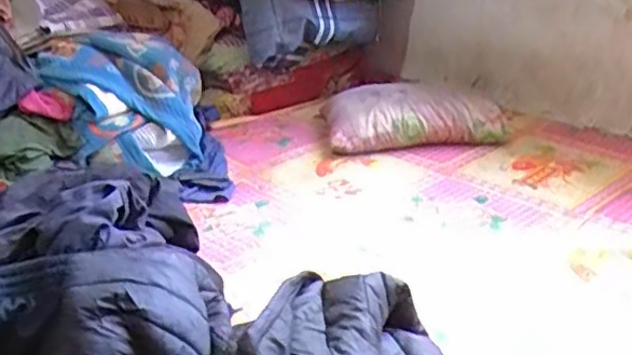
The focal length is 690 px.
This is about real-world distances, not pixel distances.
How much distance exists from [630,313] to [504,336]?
23.0 centimetres

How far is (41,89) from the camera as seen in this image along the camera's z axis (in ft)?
5.70

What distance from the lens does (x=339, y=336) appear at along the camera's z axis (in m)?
0.82

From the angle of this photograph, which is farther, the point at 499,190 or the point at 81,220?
the point at 499,190

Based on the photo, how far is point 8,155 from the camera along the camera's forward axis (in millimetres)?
1561

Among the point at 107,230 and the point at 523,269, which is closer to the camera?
the point at 107,230

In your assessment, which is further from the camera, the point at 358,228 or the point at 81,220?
the point at 358,228

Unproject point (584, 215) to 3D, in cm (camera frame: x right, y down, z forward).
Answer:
(55.5, 7.8, 144.1)

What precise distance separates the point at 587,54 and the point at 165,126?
3.774ft

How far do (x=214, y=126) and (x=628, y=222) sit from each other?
1.09m

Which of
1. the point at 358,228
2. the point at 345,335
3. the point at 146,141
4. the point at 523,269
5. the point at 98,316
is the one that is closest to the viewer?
the point at 98,316

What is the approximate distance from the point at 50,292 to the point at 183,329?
18.9 cm

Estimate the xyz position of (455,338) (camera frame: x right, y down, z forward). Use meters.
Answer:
(0.211, 0.243, 1.052)

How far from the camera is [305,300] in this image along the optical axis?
0.90 meters

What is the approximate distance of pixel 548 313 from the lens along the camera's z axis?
116.0cm

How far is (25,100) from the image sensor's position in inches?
64.88

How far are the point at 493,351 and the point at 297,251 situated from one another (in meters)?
0.44

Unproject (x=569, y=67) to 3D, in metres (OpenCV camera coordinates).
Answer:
(0.718, -0.311, 1.959)

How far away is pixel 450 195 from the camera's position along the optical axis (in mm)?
1527

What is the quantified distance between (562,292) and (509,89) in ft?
3.39

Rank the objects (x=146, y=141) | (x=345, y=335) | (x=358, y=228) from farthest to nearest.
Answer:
(x=146, y=141) → (x=358, y=228) → (x=345, y=335)

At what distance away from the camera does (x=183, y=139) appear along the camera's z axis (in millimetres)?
1651

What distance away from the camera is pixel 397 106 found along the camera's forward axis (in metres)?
1.83
